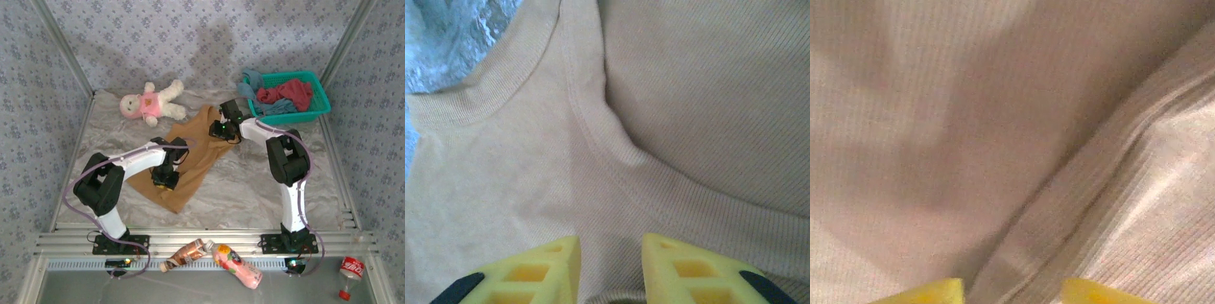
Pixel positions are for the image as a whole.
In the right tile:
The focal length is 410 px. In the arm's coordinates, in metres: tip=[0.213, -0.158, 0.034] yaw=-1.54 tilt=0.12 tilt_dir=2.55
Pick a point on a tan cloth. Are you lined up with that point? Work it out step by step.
Tan cloth: at (1085, 167)
Where the gripper would land: (1017, 230)
Gap right in the picture ~ 0.017 m
Gap up in the picture ~ 0.022 m
Picture right, in the arm's axes = (cos(yaw), sin(yaw)) = (cos(-1.54), sin(-1.54)) = (0.031, -1.000)
Picture up, in the arm's axes = (-sin(yaw), cos(yaw)) = (1.000, 0.031)
Move = gap right * picture right + gap up * picture up = 0.017 * (0.031, -1.000) + 0.022 * (1.000, 0.031) = (0.023, -0.016) m
New position = tip + move = (0.213, -0.158) + (0.023, -0.016) = (0.236, -0.174) m
Length of the move = sqrt(0.023**2 + (-0.016)**2) = 0.028 m
Lined up (within 0.02 m)? 0.028 >= 0.02, so no
